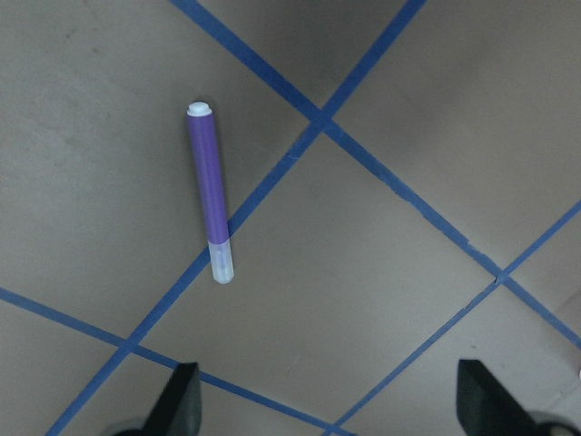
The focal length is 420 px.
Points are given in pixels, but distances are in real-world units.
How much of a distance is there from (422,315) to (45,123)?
11.67 inches

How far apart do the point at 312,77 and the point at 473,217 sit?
15.7 cm

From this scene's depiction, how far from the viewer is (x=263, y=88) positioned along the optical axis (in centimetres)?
22.8

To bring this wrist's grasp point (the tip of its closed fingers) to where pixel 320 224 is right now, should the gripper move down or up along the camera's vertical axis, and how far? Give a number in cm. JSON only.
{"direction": "up", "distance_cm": 5.4}

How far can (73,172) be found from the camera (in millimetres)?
235

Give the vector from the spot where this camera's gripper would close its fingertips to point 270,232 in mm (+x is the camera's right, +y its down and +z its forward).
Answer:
(-27, -49, 117)

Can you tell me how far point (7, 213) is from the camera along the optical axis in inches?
9.50

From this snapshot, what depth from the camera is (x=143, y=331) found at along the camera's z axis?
300 mm

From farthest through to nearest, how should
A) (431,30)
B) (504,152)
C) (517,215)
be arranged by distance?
(517,215), (504,152), (431,30)

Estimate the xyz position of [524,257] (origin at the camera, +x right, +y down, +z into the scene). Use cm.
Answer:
(18.2, 3.0, 33.2)

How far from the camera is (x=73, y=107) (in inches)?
8.59

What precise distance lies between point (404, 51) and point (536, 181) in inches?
5.55

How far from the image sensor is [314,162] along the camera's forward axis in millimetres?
258

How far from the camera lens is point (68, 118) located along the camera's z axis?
221 mm

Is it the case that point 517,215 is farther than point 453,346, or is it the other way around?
point 453,346

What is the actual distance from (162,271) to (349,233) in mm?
128

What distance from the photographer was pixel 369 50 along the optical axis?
22.9cm

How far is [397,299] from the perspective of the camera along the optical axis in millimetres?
330

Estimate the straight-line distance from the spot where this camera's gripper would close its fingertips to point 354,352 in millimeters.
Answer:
205

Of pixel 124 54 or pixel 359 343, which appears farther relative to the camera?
pixel 359 343

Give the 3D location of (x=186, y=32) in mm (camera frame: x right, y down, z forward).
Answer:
(-53, -93, 208)

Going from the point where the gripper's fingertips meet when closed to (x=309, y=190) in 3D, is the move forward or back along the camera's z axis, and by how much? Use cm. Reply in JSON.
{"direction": "forward", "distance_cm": 10.6}

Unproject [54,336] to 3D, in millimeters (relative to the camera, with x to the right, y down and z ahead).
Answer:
(-163, 80, 287)

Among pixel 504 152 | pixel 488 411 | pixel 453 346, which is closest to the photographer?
pixel 488 411

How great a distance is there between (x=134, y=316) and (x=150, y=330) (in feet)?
0.054

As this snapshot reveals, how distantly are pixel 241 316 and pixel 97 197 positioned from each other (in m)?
0.131

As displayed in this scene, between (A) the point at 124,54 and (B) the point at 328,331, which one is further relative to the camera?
(B) the point at 328,331
